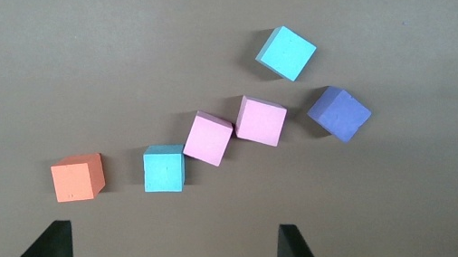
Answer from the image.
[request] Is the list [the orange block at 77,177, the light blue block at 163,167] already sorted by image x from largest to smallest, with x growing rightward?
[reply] No
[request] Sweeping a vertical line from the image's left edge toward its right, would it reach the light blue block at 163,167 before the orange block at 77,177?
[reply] No
